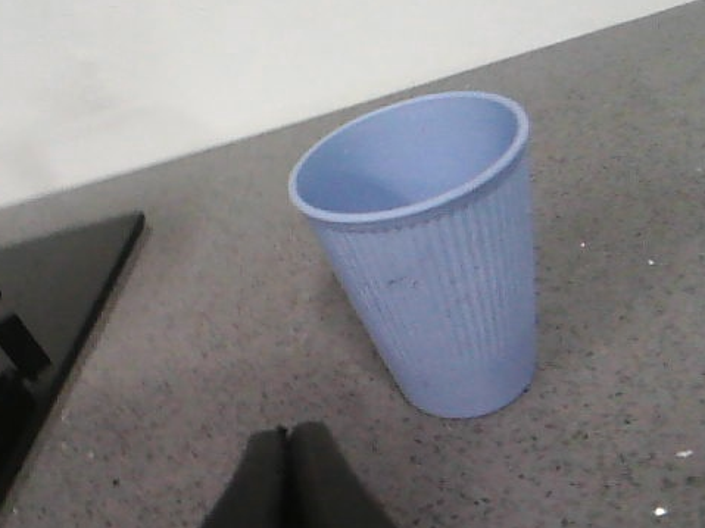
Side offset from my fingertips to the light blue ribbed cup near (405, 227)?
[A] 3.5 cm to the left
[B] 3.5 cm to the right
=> [B] 3.5 cm to the right
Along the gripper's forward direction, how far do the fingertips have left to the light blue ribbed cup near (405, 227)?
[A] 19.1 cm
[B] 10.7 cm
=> [B] 10.7 cm
